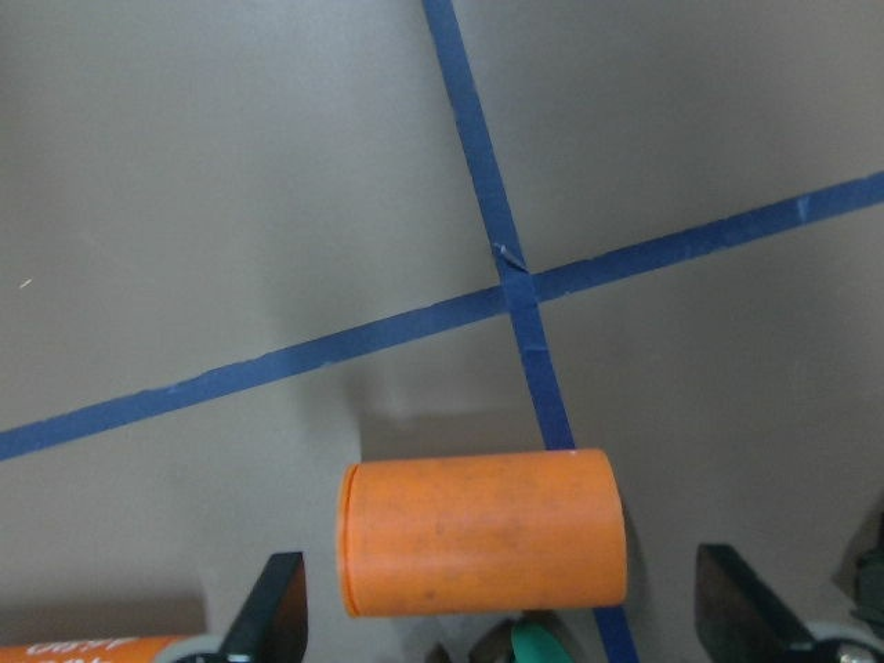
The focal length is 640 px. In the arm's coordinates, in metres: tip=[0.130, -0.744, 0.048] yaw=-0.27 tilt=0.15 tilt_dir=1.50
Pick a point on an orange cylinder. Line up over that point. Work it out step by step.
Orange cylinder: pixel (482, 532)
Going straight down, the gripper lands at: (492, 540)
Offset right in the image: about -0.003 m
Offset up in the image: about 0.002 m
Image right, in the arm's axes = (cos(yaw), sin(yaw)) = (cos(-0.27), sin(-0.27)) = (0.964, -0.267)
Image up, in the arm's axes = (-sin(yaw), cos(yaw)) = (0.267, 0.964)
Move = offset right * image right + offset up * image up = -0.003 * (0.964, -0.267) + 0.002 * (0.267, 0.964) = (-0.002, 0.003) m
Goal = tip + move = (0.130, -0.744) + (-0.002, 0.003) = (0.128, -0.741) m
Length of the move = sqrt((-0.002)^2 + 0.003^2) = 0.004 m
Lined up before moving (within 0.02 m)? 0.004 < 0.02, so yes
